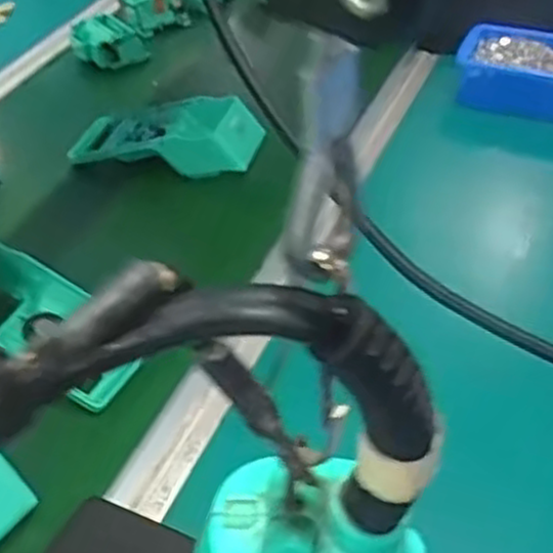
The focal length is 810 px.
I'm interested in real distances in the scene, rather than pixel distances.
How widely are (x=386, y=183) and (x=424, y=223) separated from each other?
7.0 cm

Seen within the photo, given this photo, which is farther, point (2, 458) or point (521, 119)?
point (521, 119)

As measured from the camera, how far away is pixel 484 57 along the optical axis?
0.88 metres

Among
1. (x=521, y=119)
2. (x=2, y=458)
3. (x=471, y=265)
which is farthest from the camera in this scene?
(x=471, y=265)

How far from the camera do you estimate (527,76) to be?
33.57 inches

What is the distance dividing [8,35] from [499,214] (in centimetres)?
77.5

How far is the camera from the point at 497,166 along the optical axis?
0.84 meters

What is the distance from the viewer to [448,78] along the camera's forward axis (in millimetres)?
886

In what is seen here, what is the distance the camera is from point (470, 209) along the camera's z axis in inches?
35.56

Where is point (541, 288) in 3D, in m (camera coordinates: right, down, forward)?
(0.317, 0.015, 0.986)

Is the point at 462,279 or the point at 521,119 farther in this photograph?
the point at 462,279

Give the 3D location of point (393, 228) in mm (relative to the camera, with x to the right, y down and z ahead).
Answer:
(134, -54, 939)

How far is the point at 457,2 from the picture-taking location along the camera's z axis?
1296 millimetres

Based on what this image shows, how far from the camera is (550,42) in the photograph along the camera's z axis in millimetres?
896

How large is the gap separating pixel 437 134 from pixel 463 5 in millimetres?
539

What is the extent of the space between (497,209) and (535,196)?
42 millimetres

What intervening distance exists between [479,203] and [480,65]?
144 mm

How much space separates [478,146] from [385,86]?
7.61 inches

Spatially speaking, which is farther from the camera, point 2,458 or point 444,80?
point 444,80

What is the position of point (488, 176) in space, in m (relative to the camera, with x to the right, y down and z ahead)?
(0.220, -0.103, 0.857)

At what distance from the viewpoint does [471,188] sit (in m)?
0.88

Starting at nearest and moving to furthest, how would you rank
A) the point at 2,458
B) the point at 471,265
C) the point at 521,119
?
1. the point at 2,458
2. the point at 521,119
3. the point at 471,265

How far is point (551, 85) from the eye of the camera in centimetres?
84.6
